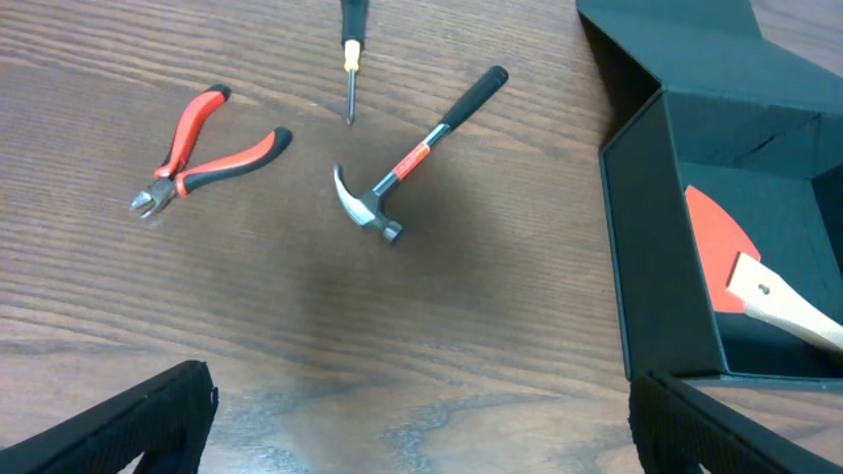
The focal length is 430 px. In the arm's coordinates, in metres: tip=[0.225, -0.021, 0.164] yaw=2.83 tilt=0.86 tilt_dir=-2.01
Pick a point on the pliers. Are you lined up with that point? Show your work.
Pliers: pixel (179, 182)
Where the gripper would land, going straight down: (376, 405)
Gap right in the image ~ -0.136 m
Gap up in the image ~ 0.133 m
Image right, in the arm's axes = (cos(yaw), sin(yaw)) = (cos(2.83), sin(2.83)) = (-0.952, 0.307)
Image up, in the arm's axes = (-sin(yaw), cos(yaw)) = (-0.307, -0.952)
Move = gap right * image right + gap up * image up = -0.136 * (-0.952, 0.307) + 0.133 * (-0.307, -0.952) = (0.089, -0.168) m
Goal = tip + move = (0.225, -0.021) + (0.089, -0.168) = (0.314, -0.189) m
Length of the move = sqrt(0.089**2 + (-0.168)**2) = 0.190 m
Lined up (within 0.02 m)? 0.190 >= 0.02, so no
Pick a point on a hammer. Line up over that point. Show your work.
Hammer: pixel (364, 208)
Where the gripper would land, going straight down: (376, 405)
Gap right in the image ~ -0.016 m
Gap up in the image ~ 0.123 m
Image right, in the arm's axes = (cos(yaw), sin(yaw)) = (cos(2.83), sin(2.83)) = (-0.952, 0.307)
Image up, in the arm's axes = (-sin(yaw), cos(yaw)) = (-0.307, -0.952)
Move = gap right * image right + gap up * image up = -0.016 * (-0.952, 0.307) + 0.123 * (-0.307, -0.952) = (-0.023, -0.122) m
Goal = tip + move = (0.225, -0.021) + (-0.023, -0.122) = (0.202, -0.143) m
Length of the move = sqrt((-0.023)**2 + (-0.122)**2) = 0.124 m
Already lined up (within 0.02 m)? 0.124 >= 0.02, so no
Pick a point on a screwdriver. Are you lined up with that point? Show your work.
Screwdriver: pixel (356, 38)
Where the gripper would land, going straight down: (376, 405)
Gap right in the image ~ -0.032 m
Gap up in the image ~ 0.273 m
Image right, in the arm's axes = (cos(yaw), sin(yaw)) = (cos(2.83), sin(2.83)) = (-0.952, 0.307)
Image up, in the arm's axes = (-sin(yaw), cos(yaw)) = (-0.307, -0.952)
Move = gap right * image right + gap up * image up = -0.032 * (-0.952, 0.307) + 0.273 * (-0.307, -0.952) = (-0.053, -0.270) m
Goal = tip + move = (0.225, -0.021) + (-0.053, -0.270) = (0.172, -0.291) m
Length of the move = sqrt((-0.053)**2 + (-0.270)**2) = 0.275 m
Lined up (within 0.02 m)? 0.275 >= 0.02, so no
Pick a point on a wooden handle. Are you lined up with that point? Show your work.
Wooden handle: pixel (777, 307)
Where the gripper would land, going straight down: (376, 405)
Gap right in the image ~ 0.279 m
Gap up in the image ~ 0.067 m
Image right, in the arm's axes = (cos(yaw), sin(yaw)) = (cos(2.83), sin(2.83)) = (-0.952, 0.307)
Image up, in the arm's axes = (-sin(yaw), cos(yaw)) = (-0.307, -0.952)
Move = gap right * image right + gap up * image up = 0.279 * (-0.952, 0.307) + 0.067 * (-0.307, -0.952) = (-0.286, 0.022) m
Goal = tip + move = (0.225, -0.021) + (-0.286, 0.022) = (-0.061, 0.001) m
Length of the move = sqrt((-0.286)**2 + 0.022**2) = 0.287 m
Lined up (within 0.02 m)? 0.287 >= 0.02, so no
